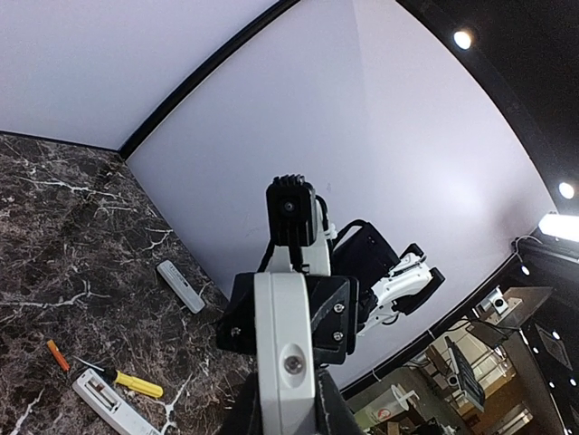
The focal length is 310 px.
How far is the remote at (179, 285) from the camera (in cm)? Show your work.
Real size ≈ 13.0 cm
Opposite edges: (161, 263), (200, 310)
Size in the image = sqrt((200 - 161)^2 + (310 - 263)^2) = 61 px
Distance = focal length * real size / size in the image = 310 * 13.0 / 61 = 66.1 cm
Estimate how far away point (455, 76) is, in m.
0.73
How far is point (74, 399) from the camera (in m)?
0.28
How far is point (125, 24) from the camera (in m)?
0.50
